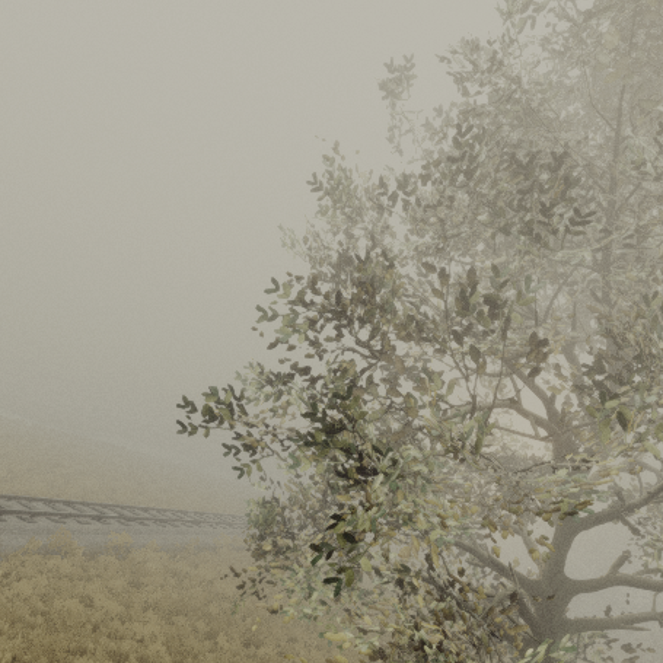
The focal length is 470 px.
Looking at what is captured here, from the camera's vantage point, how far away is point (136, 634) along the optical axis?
9681 millimetres

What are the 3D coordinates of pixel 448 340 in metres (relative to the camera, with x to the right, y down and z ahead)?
(1.55, 0.17, 6.28)

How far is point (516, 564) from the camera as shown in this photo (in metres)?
12.0

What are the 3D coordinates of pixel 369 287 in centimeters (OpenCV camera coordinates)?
(48, -51, 612)

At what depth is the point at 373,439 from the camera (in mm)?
6177

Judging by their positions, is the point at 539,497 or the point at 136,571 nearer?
the point at 539,497

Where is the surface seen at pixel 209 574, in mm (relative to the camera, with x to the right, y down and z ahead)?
(-4226, 8467, 15154)

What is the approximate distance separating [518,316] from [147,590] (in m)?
12.4

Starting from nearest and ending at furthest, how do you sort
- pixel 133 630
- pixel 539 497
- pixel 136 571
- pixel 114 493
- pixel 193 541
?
pixel 539 497
pixel 133 630
pixel 136 571
pixel 193 541
pixel 114 493

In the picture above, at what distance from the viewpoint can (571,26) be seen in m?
8.66

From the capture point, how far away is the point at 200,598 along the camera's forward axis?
41.4 ft

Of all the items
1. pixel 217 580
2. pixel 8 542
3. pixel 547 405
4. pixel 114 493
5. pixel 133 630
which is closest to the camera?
pixel 547 405

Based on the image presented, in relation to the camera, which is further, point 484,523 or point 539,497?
point 539,497

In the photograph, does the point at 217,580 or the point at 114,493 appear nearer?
the point at 217,580

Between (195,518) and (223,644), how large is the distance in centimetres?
1394

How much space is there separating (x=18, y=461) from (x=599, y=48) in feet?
86.7

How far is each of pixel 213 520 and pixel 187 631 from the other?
13245 mm

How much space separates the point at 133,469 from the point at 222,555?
20.4 m

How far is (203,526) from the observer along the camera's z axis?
2201 centimetres

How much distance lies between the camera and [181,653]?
9.48 m

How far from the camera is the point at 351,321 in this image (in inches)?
250
